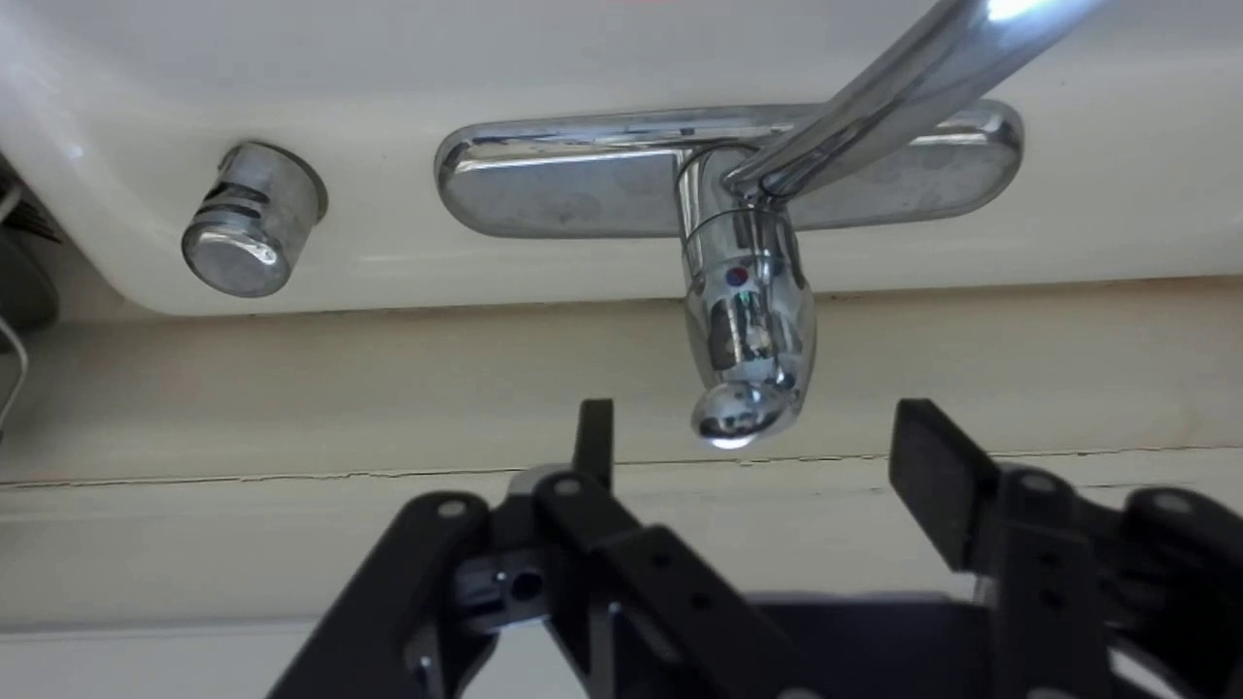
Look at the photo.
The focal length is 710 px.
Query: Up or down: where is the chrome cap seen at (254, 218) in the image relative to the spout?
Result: Down
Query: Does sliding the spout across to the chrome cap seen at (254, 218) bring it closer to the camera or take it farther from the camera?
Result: Farther
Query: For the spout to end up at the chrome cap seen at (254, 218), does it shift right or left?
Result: Left
